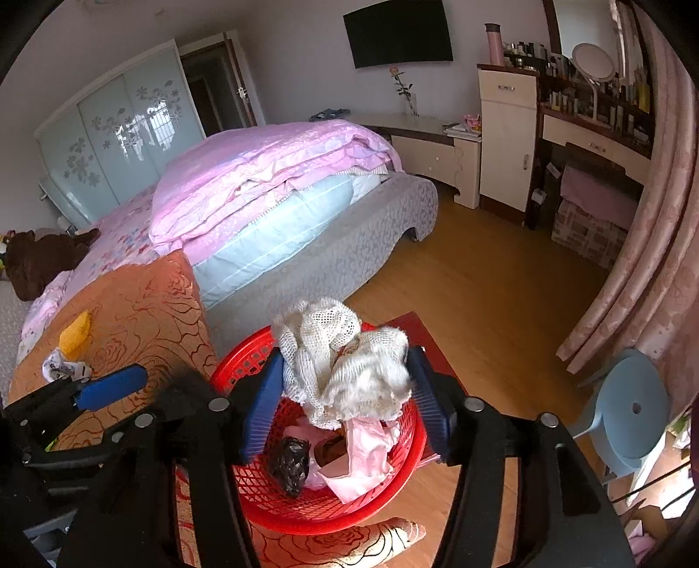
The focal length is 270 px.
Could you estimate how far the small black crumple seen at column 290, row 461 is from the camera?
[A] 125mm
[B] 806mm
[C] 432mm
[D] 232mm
[D] 232mm

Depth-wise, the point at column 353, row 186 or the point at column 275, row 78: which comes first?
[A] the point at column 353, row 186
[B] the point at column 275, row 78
[A] the point at column 353, row 186

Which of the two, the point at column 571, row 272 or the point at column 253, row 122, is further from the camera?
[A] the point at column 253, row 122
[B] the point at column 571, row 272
[A] the point at column 253, row 122

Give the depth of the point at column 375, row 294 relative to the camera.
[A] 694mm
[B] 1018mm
[B] 1018mm

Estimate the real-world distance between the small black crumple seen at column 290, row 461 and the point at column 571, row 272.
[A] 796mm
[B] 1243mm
[B] 1243mm

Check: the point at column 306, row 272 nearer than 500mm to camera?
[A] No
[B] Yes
[A] No

